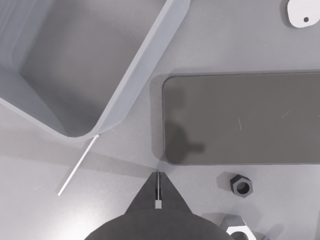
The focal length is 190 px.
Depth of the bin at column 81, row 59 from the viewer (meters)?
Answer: 0.161 meters
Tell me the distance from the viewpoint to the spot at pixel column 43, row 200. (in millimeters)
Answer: 180 millimeters
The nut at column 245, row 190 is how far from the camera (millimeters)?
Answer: 166 millimeters
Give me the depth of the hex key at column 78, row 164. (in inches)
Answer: 6.7 inches
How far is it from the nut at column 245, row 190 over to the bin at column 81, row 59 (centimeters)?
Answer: 18.1 centimeters
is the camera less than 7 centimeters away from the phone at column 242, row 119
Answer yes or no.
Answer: no
